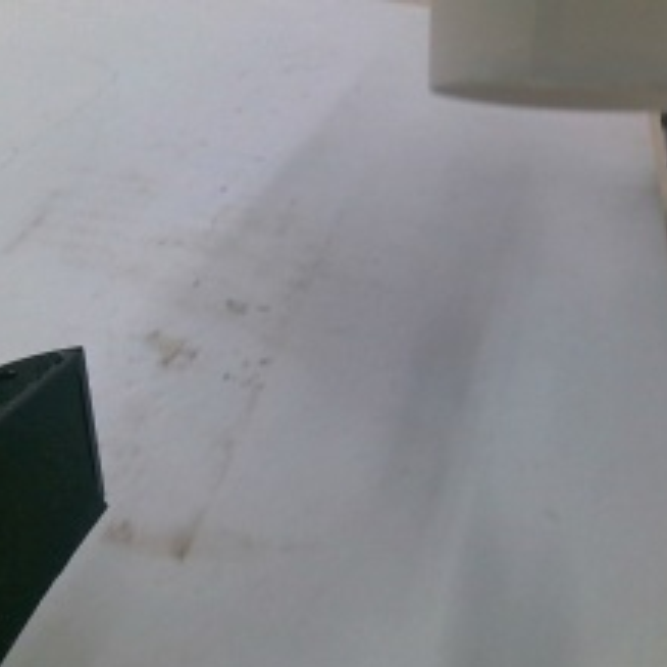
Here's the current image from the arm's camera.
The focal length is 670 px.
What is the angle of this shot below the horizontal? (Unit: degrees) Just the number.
42
